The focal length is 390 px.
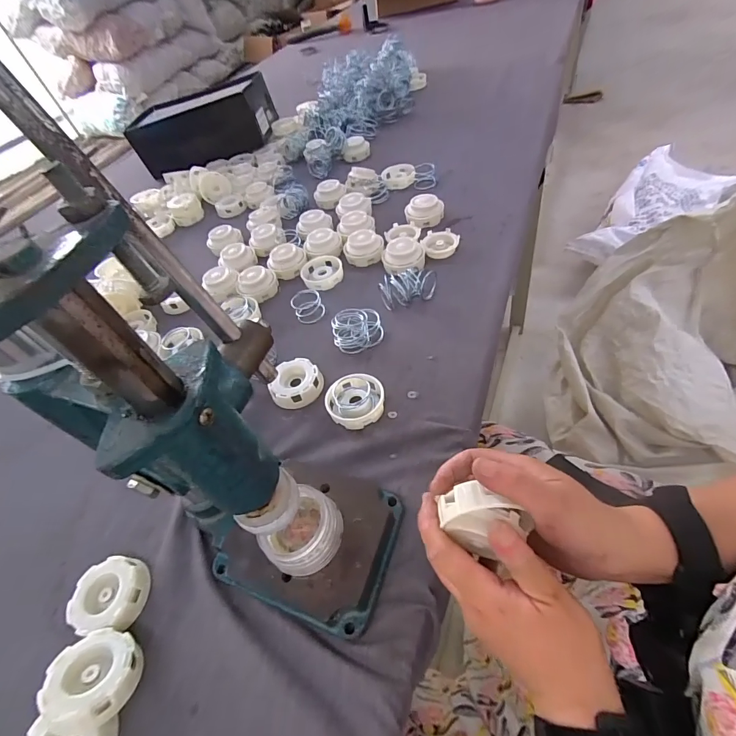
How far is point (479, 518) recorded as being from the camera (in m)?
0.25

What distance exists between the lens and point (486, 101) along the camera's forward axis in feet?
3.58

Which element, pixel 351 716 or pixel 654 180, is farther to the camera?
pixel 654 180

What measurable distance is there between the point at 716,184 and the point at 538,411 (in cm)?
139.4

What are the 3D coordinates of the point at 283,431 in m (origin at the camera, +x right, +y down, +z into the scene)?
(-0.097, 0.074, 0.447)

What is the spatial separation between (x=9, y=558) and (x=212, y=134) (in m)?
1.04

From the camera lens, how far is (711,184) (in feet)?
5.52

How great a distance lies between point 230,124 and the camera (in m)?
0.99

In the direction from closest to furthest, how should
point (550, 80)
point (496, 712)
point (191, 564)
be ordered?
point (191, 564) → point (496, 712) → point (550, 80)

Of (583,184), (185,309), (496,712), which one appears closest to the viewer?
(496,712)

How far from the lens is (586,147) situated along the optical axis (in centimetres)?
219.8

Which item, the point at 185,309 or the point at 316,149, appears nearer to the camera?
the point at 185,309

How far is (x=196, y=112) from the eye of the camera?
0.93 metres

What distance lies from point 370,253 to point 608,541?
50.0cm

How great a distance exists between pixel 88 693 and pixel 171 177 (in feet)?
3.34

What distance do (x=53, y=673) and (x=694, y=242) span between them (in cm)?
103.1

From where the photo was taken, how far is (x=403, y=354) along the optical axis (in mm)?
493

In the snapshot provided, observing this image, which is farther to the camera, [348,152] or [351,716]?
[348,152]

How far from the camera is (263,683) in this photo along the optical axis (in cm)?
30.4

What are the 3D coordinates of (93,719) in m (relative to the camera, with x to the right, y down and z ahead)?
(-0.204, 0.261, 0.288)

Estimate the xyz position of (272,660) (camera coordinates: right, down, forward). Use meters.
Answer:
(-0.077, 0.235, 0.312)

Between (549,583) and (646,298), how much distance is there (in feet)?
2.17

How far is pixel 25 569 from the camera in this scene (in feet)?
1.30
